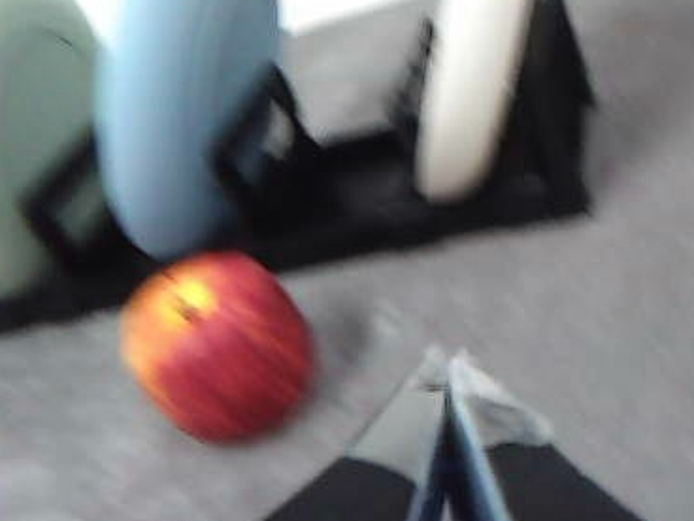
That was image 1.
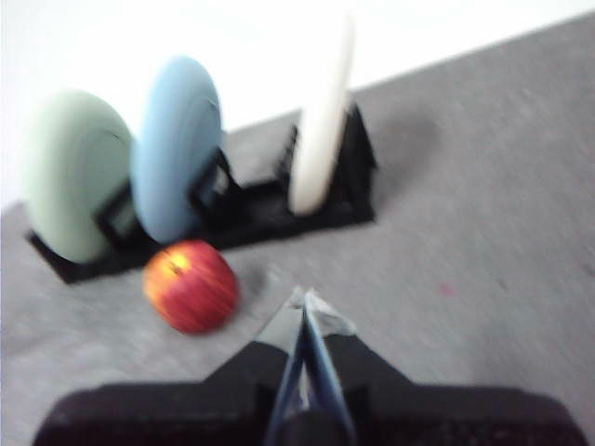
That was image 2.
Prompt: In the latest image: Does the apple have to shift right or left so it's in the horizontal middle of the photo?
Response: right

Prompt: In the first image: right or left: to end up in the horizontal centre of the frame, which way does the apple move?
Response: right

